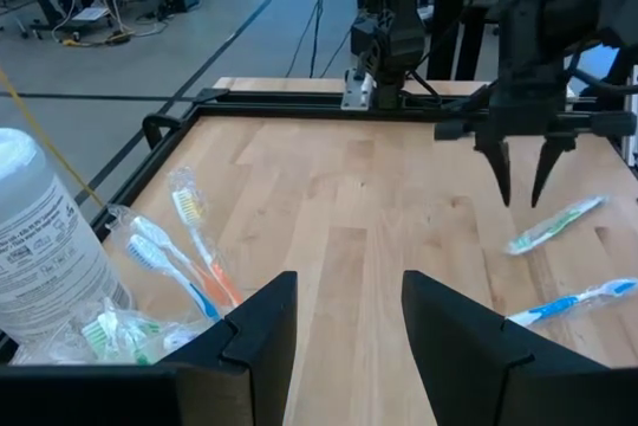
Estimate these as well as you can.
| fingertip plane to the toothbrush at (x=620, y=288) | 25 cm |
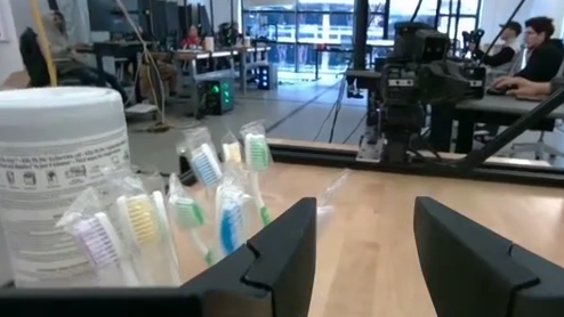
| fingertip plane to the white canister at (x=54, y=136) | 18 cm |
